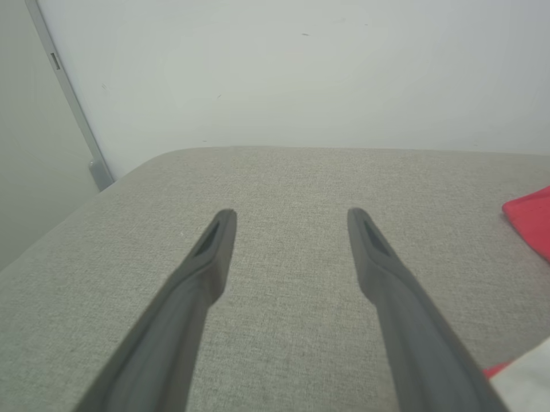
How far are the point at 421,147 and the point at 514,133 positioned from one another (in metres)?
0.193

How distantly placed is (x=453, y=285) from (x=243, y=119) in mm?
594

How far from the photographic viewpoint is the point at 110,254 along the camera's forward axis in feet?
0.989

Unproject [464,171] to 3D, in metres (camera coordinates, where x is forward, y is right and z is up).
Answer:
(0.348, 0.251, 0.046)

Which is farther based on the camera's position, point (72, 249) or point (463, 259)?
point (72, 249)

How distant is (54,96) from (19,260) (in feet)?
1.834

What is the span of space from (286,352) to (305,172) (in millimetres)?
248

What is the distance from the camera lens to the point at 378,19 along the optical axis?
0.499 meters

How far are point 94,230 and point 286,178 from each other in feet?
0.780

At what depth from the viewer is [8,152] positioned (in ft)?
2.059

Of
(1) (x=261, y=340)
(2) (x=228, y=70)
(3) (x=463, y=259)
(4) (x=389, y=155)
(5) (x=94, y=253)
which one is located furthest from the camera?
(2) (x=228, y=70)

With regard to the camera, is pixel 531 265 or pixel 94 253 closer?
pixel 531 265

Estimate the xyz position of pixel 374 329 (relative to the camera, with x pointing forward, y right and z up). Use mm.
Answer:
(195, 71, -88)

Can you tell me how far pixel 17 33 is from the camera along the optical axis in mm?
605

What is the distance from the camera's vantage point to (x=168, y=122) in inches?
29.44

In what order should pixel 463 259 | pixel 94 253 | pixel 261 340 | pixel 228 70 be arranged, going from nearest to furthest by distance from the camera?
pixel 261 340
pixel 463 259
pixel 94 253
pixel 228 70

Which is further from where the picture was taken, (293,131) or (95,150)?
(95,150)

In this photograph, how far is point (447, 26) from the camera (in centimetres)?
47.3

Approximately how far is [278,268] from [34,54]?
2.583 feet

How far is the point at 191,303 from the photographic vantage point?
0.071 metres

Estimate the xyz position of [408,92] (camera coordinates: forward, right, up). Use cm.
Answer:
(55.6, 28.0, 23.9)

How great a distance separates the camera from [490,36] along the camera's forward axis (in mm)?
463

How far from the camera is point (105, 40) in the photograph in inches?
25.75
